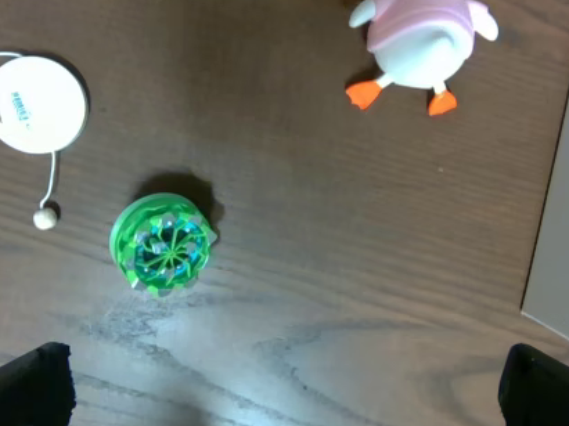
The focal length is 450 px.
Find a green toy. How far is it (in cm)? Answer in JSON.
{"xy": [164, 237], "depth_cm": 22.9}
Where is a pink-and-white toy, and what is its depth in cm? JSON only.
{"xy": [422, 15], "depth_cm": 21.7}
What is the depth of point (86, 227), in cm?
25.6
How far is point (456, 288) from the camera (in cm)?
29.0
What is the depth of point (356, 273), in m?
0.280
